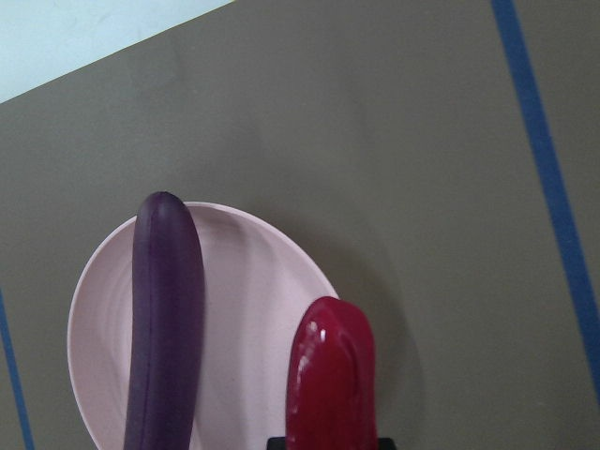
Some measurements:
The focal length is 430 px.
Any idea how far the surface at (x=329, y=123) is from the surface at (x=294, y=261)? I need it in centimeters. About 8.3 cm
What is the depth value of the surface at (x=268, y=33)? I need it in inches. About 10.4 in
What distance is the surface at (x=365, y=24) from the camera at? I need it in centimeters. About 24.6 cm
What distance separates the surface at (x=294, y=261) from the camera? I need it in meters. About 0.247 m
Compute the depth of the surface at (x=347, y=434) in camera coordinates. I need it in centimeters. About 13.1 cm
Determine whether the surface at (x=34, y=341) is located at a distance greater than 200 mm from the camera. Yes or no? Yes
